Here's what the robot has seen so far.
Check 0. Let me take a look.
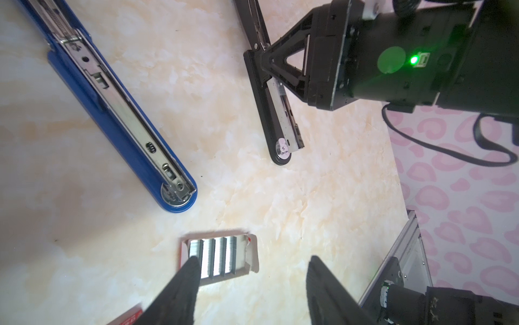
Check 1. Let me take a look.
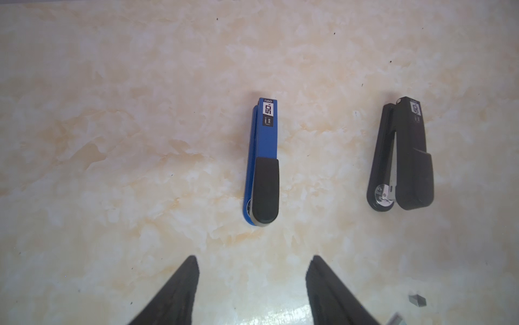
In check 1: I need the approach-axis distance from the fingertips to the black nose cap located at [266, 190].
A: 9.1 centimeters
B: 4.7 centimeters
A: 9.1 centimeters
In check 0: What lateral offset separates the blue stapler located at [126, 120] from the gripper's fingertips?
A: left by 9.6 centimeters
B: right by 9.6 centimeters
A: left by 9.6 centimeters
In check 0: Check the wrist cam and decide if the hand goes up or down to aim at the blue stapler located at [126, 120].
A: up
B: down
A: up
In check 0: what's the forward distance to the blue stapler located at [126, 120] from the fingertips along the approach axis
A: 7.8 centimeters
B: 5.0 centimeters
A: 7.8 centimeters
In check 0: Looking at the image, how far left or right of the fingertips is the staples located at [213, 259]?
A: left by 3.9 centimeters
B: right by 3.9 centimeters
A: left by 3.9 centimeters
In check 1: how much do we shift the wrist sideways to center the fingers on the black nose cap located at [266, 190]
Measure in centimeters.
right by 1.5 centimeters
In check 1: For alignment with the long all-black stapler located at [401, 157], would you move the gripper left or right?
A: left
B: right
B: right
